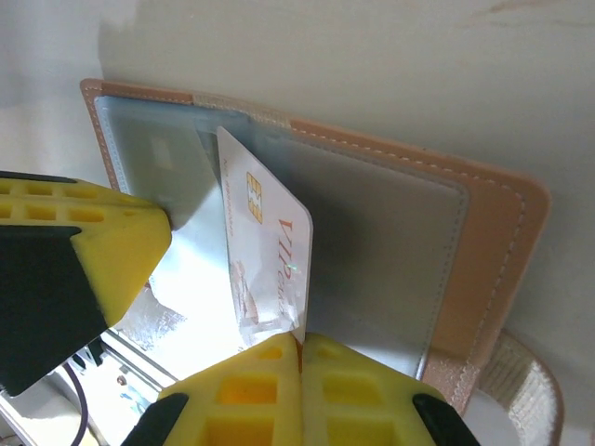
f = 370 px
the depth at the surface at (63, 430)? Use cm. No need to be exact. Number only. 54
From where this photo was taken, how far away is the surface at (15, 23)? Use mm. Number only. 158
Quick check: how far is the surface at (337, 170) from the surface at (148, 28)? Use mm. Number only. 77
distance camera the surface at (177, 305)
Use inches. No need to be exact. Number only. 7
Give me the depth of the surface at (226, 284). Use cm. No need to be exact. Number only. 14
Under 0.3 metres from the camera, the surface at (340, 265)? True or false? true
